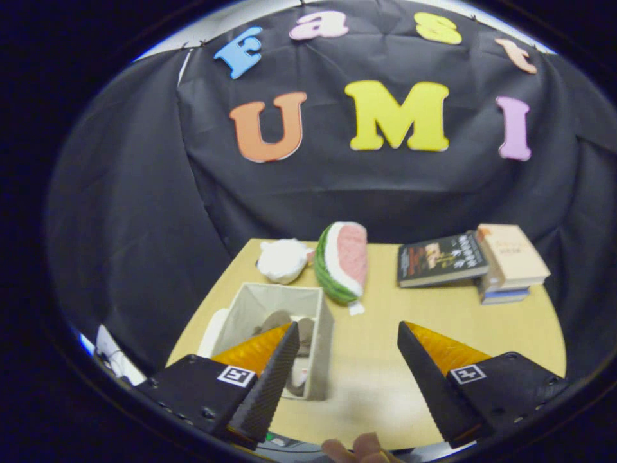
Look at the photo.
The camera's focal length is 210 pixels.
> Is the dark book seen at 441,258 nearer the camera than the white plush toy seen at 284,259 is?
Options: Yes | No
Yes
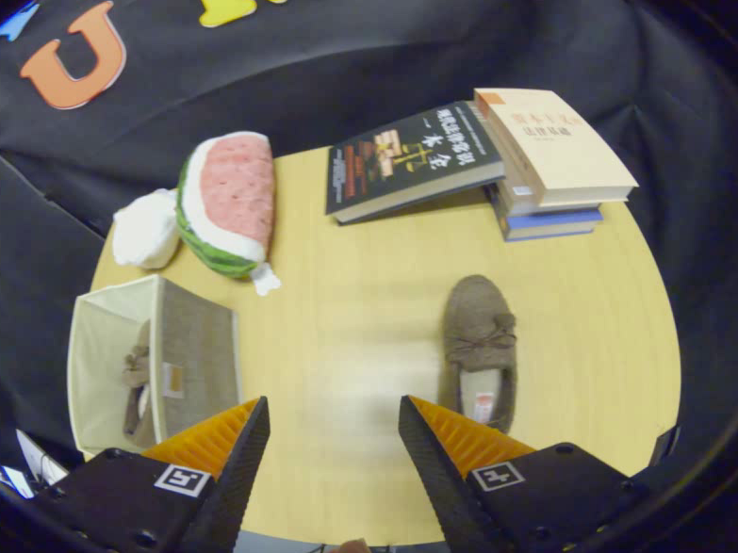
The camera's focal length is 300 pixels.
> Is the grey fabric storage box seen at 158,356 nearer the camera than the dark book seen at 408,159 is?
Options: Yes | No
Yes
